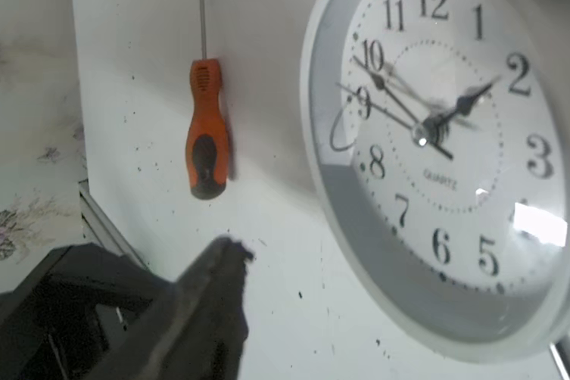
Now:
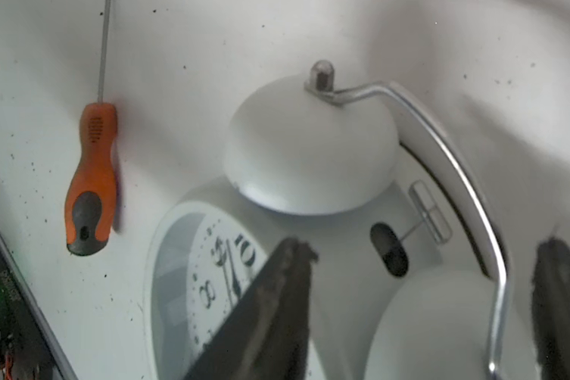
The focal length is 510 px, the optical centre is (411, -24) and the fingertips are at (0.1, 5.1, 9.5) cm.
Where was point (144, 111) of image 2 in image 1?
[242, 65]
